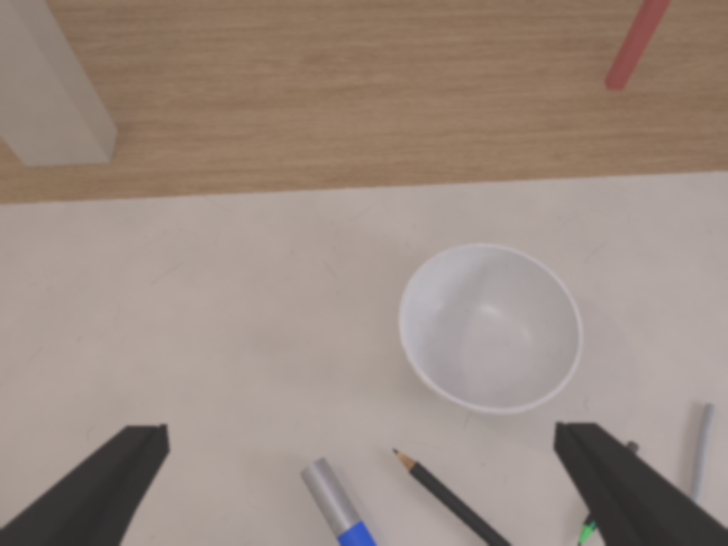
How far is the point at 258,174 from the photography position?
1.512 meters

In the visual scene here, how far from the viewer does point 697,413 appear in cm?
41.9

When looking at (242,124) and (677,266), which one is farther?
(242,124)

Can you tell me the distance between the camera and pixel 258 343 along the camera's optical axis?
1.464ft

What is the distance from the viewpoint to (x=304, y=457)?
1.324 feet

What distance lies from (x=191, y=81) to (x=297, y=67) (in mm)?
333

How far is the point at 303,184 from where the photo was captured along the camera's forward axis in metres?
1.496

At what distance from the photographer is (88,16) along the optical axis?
1831 millimetres

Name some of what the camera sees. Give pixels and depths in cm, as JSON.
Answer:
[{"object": "battery", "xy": [336, 505], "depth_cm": 36.9}, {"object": "bowl", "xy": [489, 329], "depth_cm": 44.8}, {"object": "pen", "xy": [452, 502], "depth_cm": 37.9}]

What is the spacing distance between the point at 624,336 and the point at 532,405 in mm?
136

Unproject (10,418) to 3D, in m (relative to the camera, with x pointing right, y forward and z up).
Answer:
(-0.271, 0.417, -0.112)

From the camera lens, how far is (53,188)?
148.9 cm

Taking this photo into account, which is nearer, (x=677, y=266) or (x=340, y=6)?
(x=677, y=266)

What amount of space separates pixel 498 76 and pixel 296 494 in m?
1.588

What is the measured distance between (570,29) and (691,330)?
1651 mm

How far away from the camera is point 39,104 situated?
132.8 cm

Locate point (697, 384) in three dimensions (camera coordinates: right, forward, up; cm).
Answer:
(26.4, 43.0, -8.8)

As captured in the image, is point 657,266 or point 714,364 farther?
point 657,266
